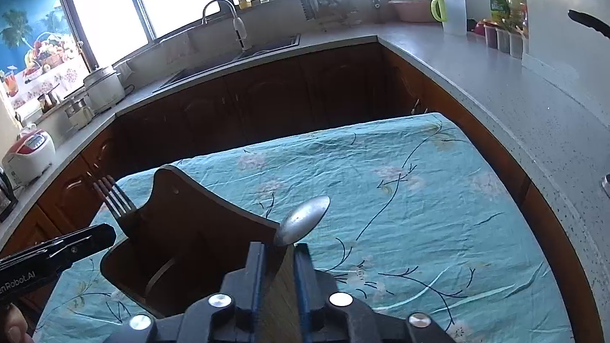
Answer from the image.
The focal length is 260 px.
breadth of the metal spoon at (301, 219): 1.4 cm
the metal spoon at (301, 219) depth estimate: 12.5 cm
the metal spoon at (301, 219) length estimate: 3.6 cm
